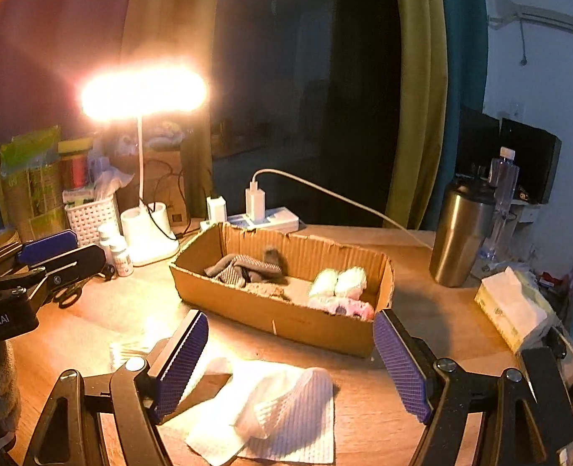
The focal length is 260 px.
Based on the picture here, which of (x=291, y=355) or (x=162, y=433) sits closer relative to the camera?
(x=162, y=433)

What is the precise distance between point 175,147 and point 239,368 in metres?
0.47

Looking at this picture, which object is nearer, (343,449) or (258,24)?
(343,449)

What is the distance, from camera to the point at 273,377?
202 mm

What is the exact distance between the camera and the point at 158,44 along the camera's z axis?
42.5cm

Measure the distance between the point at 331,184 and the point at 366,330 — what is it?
78.2cm

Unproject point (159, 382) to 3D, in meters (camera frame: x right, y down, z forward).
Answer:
(-0.041, 0.048, 0.065)

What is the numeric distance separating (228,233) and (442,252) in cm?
33.9

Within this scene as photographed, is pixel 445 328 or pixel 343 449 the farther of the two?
pixel 445 328

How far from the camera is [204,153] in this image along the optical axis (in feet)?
1.85

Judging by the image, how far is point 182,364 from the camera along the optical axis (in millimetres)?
82

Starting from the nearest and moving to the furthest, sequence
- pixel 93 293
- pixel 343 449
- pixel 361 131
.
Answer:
pixel 343 449, pixel 93 293, pixel 361 131

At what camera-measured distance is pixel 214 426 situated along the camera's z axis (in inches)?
7.05

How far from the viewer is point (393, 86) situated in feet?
2.68

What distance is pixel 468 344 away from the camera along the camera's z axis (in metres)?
0.25

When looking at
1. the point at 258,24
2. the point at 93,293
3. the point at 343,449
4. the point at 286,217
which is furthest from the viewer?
the point at 258,24

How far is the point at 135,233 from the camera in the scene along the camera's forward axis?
40.8 centimetres

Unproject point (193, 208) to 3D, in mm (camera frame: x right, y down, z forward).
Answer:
(-229, -61, 609)

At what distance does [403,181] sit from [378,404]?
83.7cm

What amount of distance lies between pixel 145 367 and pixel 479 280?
494 mm

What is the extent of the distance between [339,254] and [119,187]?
0.40 metres

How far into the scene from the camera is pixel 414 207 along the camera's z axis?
942 millimetres

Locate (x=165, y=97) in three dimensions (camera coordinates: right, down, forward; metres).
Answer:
(-0.153, -0.171, 0.267)
